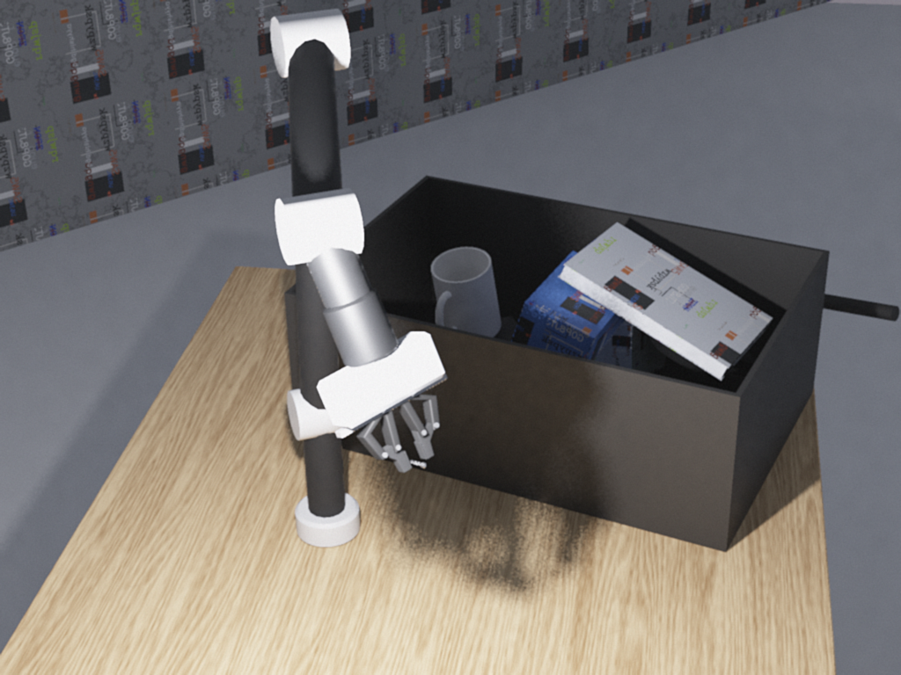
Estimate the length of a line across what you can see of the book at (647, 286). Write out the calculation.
Physical size ~ 24.7 cm
Edge pixels: (585, 247), (747, 349)
Size in pixels = sqrt((747 - 585)**2 + (349 - 247)**2) = 191 px
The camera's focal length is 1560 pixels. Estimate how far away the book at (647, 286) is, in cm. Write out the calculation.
Depth = focal length * physical size / size in pixels = 1560 * 24.7 / 191 = 201.7 cm
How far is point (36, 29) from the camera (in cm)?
435.0
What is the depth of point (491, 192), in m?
2.25
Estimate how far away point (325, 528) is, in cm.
186.7
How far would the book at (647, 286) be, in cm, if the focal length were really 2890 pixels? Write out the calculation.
Depth = focal length * physical size / size in pixels = 2890 * 24.7 / 191 = 373.7 cm
